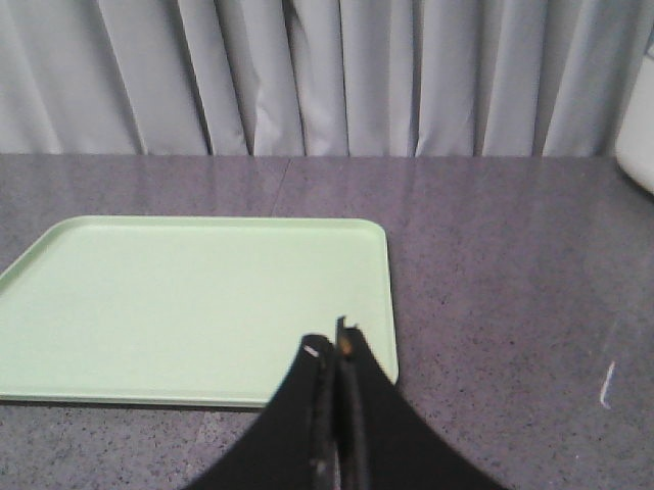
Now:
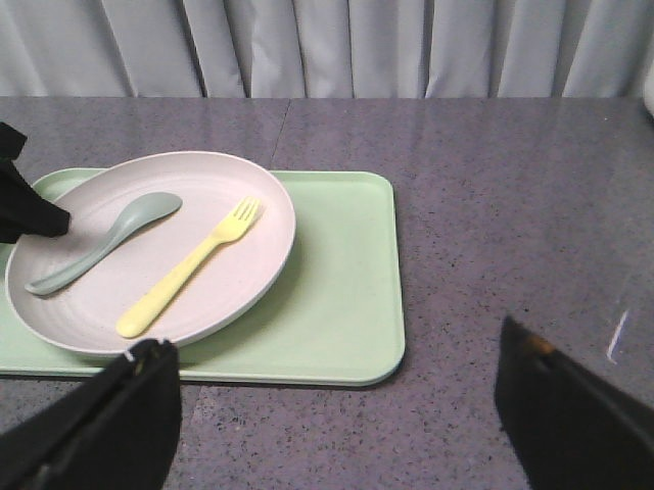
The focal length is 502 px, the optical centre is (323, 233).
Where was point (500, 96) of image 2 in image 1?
[484, 154]
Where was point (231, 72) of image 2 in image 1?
[236, 133]
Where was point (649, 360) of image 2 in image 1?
[628, 388]
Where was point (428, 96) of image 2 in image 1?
[418, 154]
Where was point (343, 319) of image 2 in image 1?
hidden
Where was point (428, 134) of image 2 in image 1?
[418, 187]
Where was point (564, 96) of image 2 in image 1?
[544, 155]
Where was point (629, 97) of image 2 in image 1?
[604, 156]
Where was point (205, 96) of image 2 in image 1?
[211, 154]
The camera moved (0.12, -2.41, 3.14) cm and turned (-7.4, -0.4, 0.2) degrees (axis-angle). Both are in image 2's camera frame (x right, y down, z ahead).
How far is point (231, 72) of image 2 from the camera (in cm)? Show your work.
Match in image 1: (236, 133)
Lens distortion: small
With the camera's turn undone = (236, 133) rotated by (7.4, 0.4, -0.2) degrees = (236, 64)
Shift in y = 64 - 72 = -8 px, too small to triangulate
Depth by eye ~ 72.8 cm
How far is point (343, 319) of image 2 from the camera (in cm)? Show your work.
Match in image 1: hidden, so can't triangulate
Depth by eye ~ 38.6 cm
